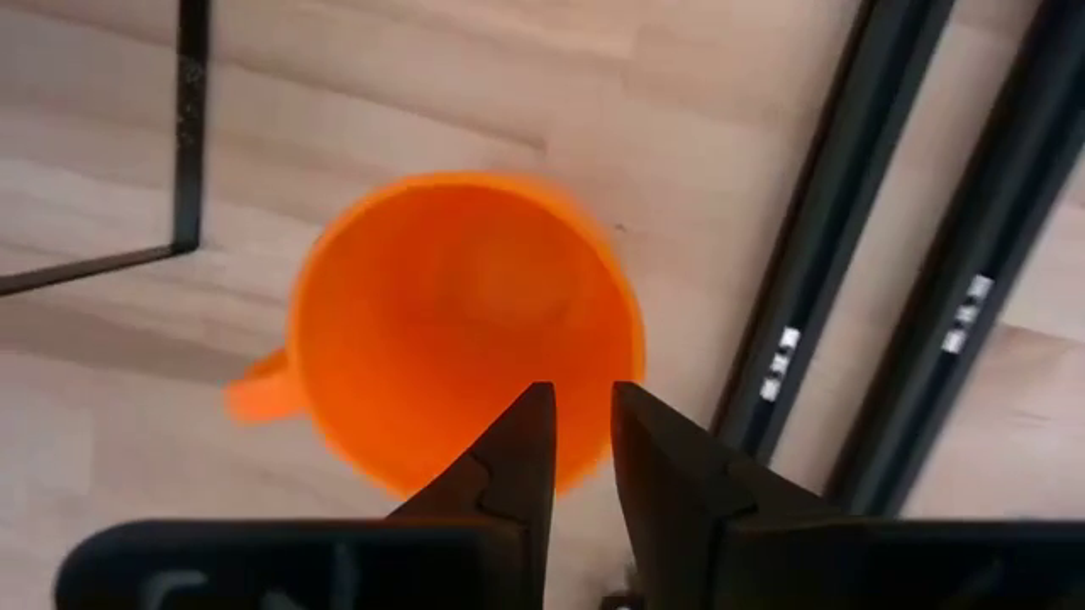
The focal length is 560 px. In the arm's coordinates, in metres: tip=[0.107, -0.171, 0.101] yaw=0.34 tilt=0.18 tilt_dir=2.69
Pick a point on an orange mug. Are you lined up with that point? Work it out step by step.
Orange mug: pixel (461, 302)
Where the gripper would land: (601, 291)
Offset right in the picture ≈ -0.055 m
Offset up in the picture ≈ -0.005 m
Picture right, in the arm's axes = (cos(yaw), sin(yaw)) = (cos(0.34), sin(0.34)) = (0.943, 0.333)
Picture up, in the arm's axes = (-sin(yaw), cos(yaw)) = (-0.333, 0.943)
Move = offset right × picture right + offset up × picture up = -0.055 × (0.943, 0.333) + (-0.005) × (-0.333, 0.943) = (-0.050, -0.023) m
Goal = tip + move = (0.107, -0.171) + (-0.050, -0.023) = (0.057, -0.194) m
Distance to move = √((-0.050)² + (-0.023)²) = 0.055 m
Lined up (within 0.02 m)? 0.055 ≥ 0.02, so no
